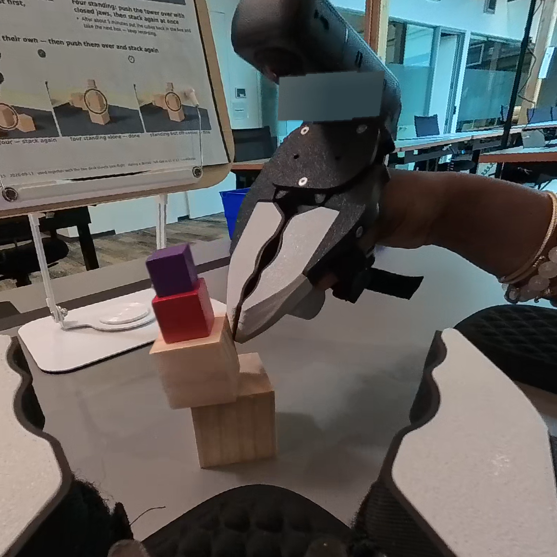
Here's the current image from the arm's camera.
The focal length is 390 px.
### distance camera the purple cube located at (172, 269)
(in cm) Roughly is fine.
19 centimeters

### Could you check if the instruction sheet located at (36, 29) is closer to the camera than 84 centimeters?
Yes

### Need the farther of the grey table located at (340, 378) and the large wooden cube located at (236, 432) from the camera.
The grey table

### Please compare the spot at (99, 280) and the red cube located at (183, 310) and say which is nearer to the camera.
The red cube located at (183, 310)

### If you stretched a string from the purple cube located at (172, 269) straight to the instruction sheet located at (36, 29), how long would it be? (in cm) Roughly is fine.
31 centimeters

